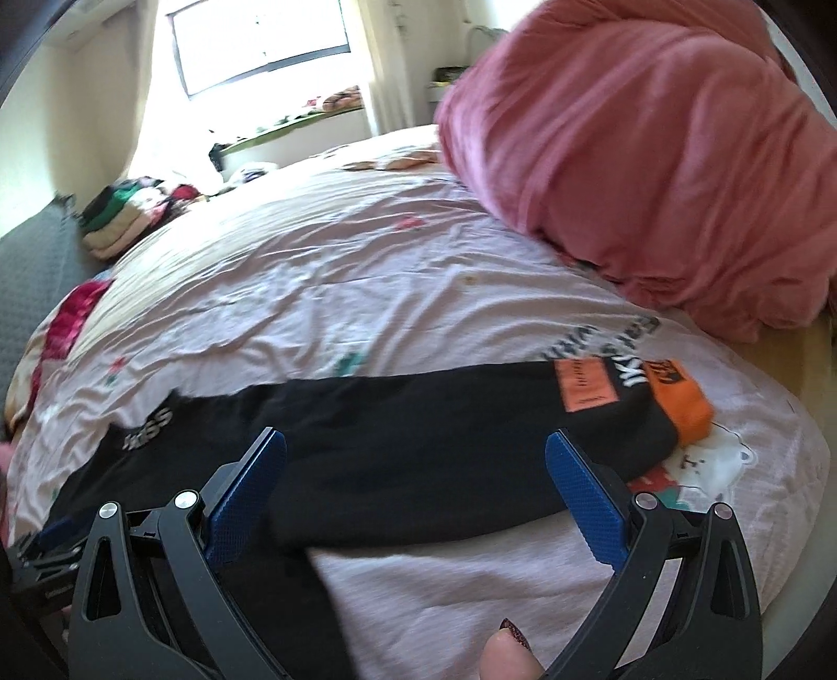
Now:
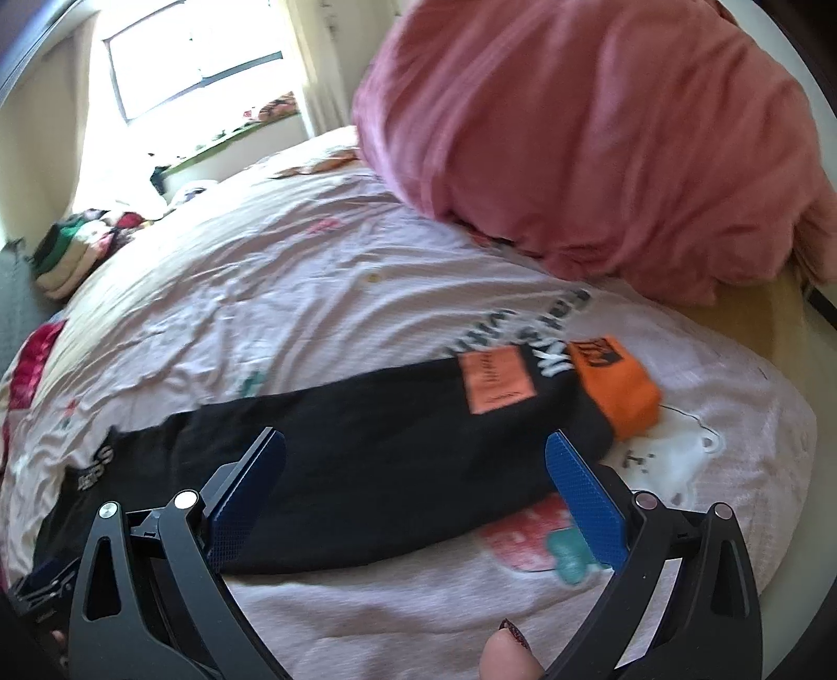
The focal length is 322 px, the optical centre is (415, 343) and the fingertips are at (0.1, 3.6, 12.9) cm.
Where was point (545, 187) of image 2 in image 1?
[633, 222]
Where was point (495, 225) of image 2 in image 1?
[584, 249]
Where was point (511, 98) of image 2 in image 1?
[613, 138]
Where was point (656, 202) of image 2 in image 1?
[724, 249]
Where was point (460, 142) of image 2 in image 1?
[564, 169]
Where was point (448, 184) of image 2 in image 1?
[546, 205]
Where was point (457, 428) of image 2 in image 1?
[553, 422]
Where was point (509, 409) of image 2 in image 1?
[595, 410]
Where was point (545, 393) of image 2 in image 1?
[624, 400]
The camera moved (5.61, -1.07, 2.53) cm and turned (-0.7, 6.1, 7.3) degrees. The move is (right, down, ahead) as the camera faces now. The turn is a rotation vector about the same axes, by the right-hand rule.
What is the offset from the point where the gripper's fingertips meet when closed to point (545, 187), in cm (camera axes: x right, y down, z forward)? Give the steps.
In image 1: (633, 222)
Lens distortion: too large to triangulate
Depth ~ 23.6 cm
Right of the camera ~ 11.1 cm
Down from the camera ~ -13.3 cm
From the fingertips = (right, down, depth) - fingertips = (11.1, -13.3, 23.6) - (0.1, 3.6, 12.9) = (11.0, -16.9, 10.7) cm
Between the fingers? no
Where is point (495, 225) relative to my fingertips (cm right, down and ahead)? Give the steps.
In image 1: (584, 249)
Lens distortion: too large to triangulate
Depth ~ 30.2 cm
Right of the camera ~ 8.1 cm
Down from the camera ~ -11.9 cm
From the fingertips = (right, down, depth) - fingertips = (8.1, -11.9, 30.2) - (0.1, 3.6, 12.9) = (8.0, -15.5, 17.3) cm
Between the fingers? no
